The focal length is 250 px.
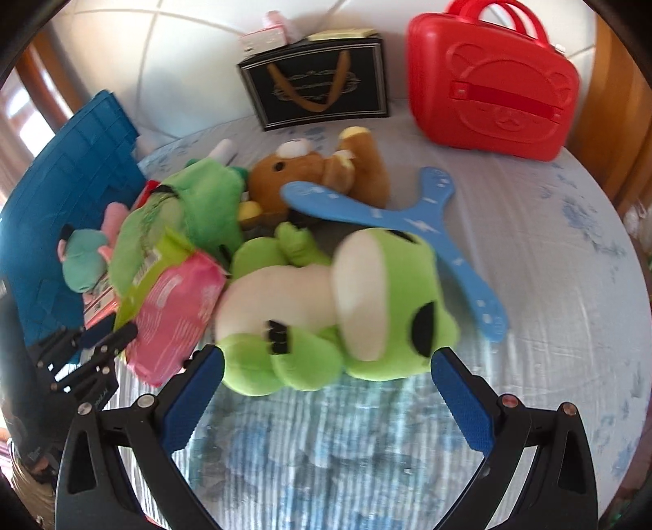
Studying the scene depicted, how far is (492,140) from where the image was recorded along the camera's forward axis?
29.1 cm

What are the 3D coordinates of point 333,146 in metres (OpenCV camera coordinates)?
(0.013, -0.204, 0.396)

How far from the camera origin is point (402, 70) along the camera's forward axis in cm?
39.0

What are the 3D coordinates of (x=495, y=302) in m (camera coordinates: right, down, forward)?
(0.168, 0.036, 0.204)

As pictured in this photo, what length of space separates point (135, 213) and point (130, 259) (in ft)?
0.249

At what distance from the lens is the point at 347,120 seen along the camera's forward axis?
436mm

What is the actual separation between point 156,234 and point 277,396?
226 mm

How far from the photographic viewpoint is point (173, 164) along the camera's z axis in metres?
0.516

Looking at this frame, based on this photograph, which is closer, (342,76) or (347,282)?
(347,282)

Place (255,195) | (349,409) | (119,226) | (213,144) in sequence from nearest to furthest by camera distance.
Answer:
(349,409)
(255,195)
(119,226)
(213,144)

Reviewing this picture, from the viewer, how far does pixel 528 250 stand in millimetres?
236

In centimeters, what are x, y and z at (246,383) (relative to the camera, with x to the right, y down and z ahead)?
(-5.8, 8.5, 15.9)

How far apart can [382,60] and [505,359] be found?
47.2 cm

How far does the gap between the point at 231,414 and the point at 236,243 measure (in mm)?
184

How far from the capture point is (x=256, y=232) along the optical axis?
0.272 metres

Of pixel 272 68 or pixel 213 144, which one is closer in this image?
pixel 272 68

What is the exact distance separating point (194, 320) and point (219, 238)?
98 mm

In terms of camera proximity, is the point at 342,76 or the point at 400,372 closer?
the point at 400,372

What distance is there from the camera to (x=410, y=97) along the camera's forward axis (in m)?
0.339

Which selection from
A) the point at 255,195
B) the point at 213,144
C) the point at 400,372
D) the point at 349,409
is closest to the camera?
the point at 400,372

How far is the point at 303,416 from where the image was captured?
207 millimetres

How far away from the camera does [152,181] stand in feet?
1.093

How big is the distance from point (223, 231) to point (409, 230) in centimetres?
19.0
